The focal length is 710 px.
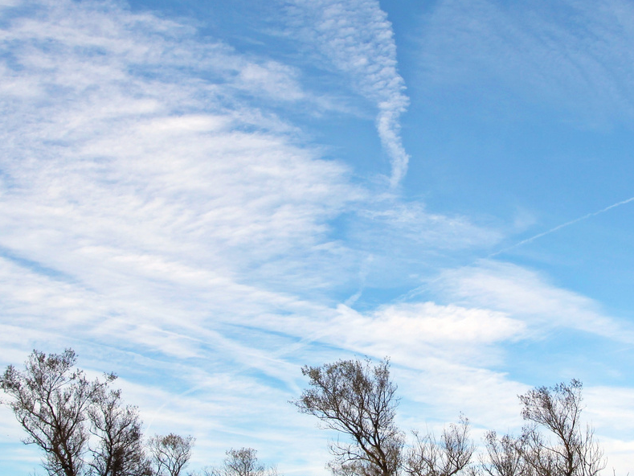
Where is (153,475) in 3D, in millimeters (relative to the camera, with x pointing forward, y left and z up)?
(38285, 8416, -12737)

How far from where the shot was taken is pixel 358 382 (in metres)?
31.8

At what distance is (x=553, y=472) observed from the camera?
3265cm

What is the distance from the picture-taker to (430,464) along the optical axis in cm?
3038

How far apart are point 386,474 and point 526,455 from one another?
25.4 ft

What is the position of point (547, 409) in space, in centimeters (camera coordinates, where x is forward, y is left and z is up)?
(3331, -1116, -854)

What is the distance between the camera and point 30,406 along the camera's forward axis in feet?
116

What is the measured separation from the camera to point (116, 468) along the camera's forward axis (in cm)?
3605

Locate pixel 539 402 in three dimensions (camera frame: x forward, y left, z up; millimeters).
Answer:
(33655, -10871, -8267)

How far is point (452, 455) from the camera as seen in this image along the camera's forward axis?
30.8m

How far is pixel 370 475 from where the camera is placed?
30.5m

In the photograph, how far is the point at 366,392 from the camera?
3173cm

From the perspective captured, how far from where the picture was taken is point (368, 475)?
30.5m
